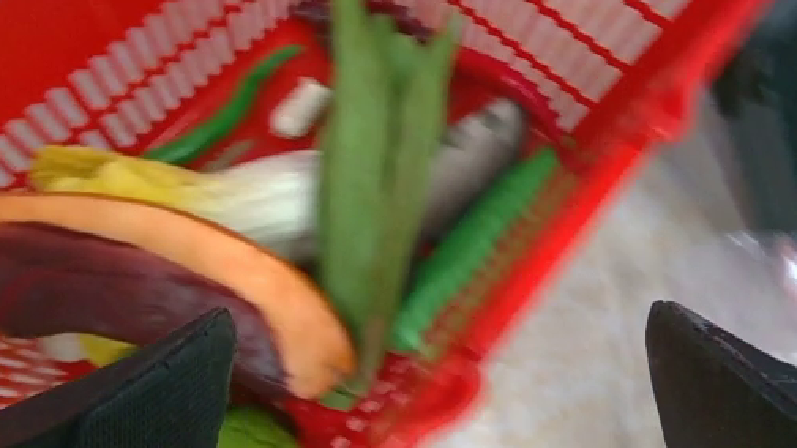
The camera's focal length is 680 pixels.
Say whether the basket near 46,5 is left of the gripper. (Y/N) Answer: Y
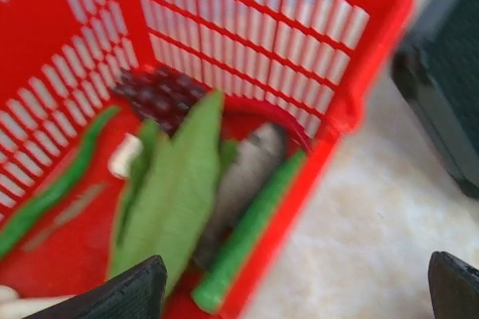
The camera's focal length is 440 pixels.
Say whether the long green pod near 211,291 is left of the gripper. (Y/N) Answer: Y
